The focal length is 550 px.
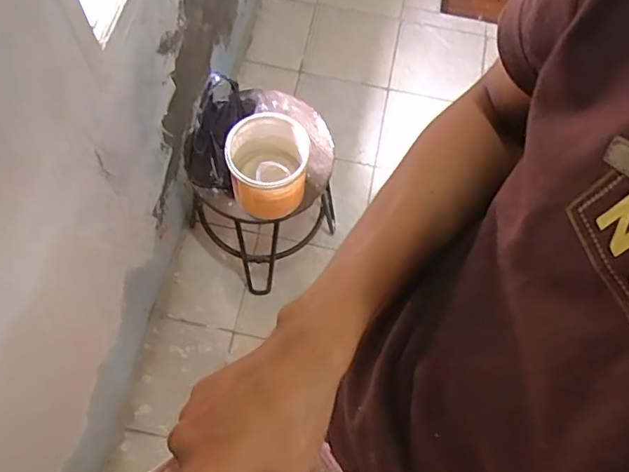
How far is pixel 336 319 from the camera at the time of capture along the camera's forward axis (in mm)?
327

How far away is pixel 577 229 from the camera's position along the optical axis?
0.243m

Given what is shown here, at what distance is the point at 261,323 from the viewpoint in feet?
4.933

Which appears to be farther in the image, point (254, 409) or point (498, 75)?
point (498, 75)

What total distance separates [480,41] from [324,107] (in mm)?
658

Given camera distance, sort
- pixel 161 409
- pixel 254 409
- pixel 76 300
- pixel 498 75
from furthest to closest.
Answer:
1. pixel 161 409
2. pixel 76 300
3. pixel 498 75
4. pixel 254 409

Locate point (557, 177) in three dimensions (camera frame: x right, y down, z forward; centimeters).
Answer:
(10.9, -2.6, 25.2)

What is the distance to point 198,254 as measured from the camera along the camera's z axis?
1561mm

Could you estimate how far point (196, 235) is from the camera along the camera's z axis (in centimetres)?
162.4

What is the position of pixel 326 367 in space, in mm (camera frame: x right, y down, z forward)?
(7, 75, 315)

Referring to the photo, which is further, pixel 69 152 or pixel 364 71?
pixel 364 71

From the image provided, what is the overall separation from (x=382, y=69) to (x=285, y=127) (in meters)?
0.952

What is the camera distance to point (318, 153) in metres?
1.207

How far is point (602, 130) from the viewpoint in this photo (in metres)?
0.230

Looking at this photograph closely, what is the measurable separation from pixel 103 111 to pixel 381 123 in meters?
0.998

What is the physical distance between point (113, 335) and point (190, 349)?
247 mm

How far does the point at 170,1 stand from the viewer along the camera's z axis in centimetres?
117.0

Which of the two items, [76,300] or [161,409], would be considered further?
[161,409]

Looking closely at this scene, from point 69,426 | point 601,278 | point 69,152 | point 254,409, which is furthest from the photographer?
point 69,426

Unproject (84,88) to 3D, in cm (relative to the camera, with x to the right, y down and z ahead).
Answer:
(-37.0, -23.8, 87.5)

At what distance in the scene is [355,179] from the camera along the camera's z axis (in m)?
1.710

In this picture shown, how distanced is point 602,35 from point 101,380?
4.003ft

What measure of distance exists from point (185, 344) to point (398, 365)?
1120 millimetres
